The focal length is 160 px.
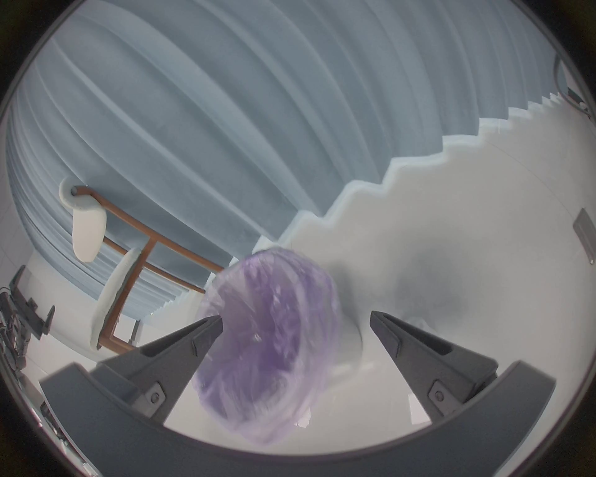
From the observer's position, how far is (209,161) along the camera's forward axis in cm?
38.2

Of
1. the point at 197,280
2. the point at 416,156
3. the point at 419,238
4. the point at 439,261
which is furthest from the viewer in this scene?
the point at 197,280

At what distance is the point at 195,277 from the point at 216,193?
57.3 centimetres

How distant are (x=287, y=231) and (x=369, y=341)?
44.5cm

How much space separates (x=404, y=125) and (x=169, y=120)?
629 millimetres

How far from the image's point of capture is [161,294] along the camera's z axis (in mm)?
951

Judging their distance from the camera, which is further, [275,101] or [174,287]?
[174,287]

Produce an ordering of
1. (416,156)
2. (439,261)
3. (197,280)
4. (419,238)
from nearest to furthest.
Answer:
(439,261), (419,238), (416,156), (197,280)

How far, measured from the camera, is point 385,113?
1.070 ft

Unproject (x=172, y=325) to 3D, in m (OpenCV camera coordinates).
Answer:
(-0.870, 0.604, 0.860)

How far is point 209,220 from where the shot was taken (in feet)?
1.764

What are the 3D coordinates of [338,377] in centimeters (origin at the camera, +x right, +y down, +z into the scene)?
(8.3, 27.5, 25.4)

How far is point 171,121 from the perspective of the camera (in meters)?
0.289

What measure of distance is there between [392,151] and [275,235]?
1.621 feet

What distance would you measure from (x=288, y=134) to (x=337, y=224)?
11.26 inches

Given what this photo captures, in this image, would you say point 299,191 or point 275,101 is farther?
point 299,191

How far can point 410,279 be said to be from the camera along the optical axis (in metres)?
0.273

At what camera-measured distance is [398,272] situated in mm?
297

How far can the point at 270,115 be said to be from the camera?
0.307 m

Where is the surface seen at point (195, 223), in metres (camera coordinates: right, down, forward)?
(-0.360, -0.056, 0.509)

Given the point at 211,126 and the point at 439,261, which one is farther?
the point at 211,126

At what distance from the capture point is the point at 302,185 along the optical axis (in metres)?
0.419

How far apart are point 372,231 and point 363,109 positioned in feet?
0.995
